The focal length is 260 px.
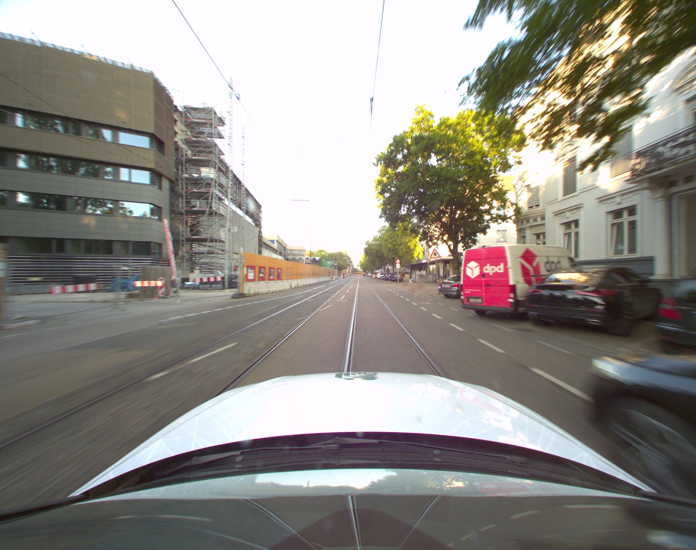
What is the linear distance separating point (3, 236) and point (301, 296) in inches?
929

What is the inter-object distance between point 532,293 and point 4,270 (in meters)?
15.7

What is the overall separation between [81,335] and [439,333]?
9.27 meters

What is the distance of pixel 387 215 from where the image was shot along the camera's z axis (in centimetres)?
1630

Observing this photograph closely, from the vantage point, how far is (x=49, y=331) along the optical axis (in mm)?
7366

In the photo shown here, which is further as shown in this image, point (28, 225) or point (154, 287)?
point (28, 225)

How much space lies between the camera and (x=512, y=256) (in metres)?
8.21

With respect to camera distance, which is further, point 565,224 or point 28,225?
point 28,225

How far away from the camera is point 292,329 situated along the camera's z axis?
274 inches

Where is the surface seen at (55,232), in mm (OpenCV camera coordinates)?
(-23792, -3239, 20850)

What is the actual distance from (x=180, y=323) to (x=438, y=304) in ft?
34.9

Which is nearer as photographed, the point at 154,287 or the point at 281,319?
the point at 281,319

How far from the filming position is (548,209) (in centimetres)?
1620

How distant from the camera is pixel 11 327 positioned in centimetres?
799

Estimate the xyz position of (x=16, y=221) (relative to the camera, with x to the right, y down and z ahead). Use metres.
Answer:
(-25.75, -3.92, 19.95)

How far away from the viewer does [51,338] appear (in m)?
6.55

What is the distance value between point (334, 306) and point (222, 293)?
1253cm

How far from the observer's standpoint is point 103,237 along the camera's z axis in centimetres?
2212

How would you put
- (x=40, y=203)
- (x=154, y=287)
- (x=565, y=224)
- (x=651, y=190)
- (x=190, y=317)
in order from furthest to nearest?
(x=40, y=203), (x=154, y=287), (x=565, y=224), (x=651, y=190), (x=190, y=317)

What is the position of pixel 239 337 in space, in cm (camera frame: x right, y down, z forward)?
(-267, 149, 615)

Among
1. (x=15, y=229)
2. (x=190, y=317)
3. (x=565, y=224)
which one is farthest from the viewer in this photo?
(x=15, y=229)

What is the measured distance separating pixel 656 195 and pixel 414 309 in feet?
33.1

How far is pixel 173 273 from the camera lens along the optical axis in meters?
16.9
